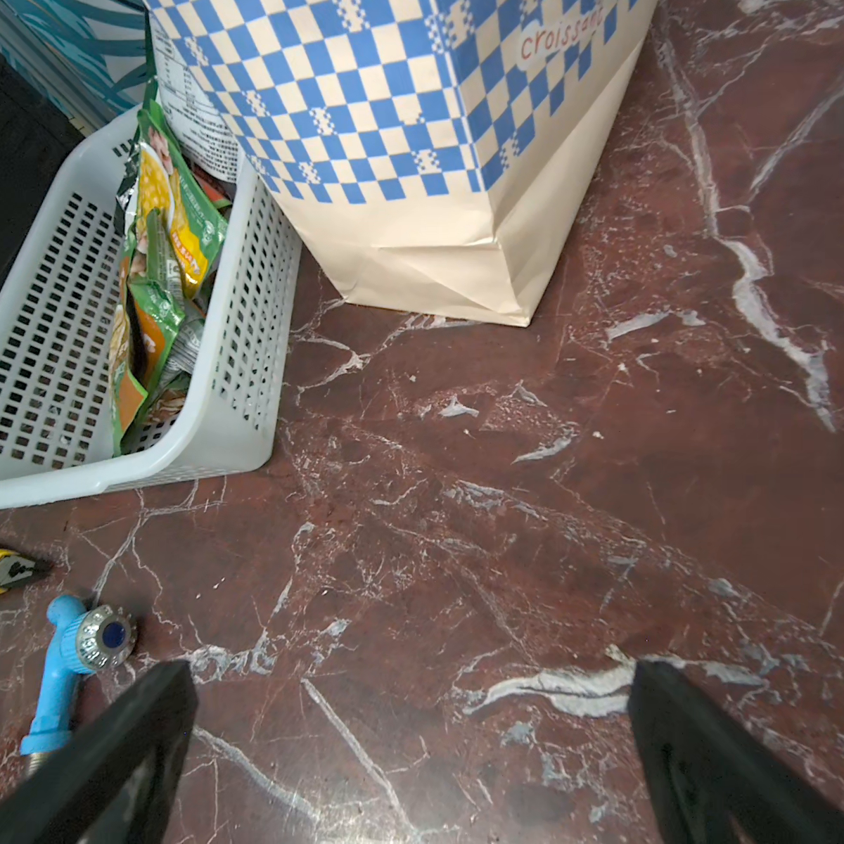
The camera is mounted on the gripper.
Please report the distance between the fingertips and the white perforated plastic basket at (23, 441).
A. 0.430 metres
B. 1.354 metres
C. 0.763 metres
=> A. 0.430 metres
What left/right and up/down correction puts the blue-checkered paper bag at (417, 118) dead ahead of the jaws?
A. right by 0.002 metres, down by 0.103 metres
B. right by 0.002 metres, up by 0.103 metres
=> B. right by 0.002 metres, up by 0.103 metres
Quick one: depth of the blue-checkered paper bag?
A. 0.110 metres
B. 0.371 metres
C. 0.202 metres
=> C. 0.202 metres
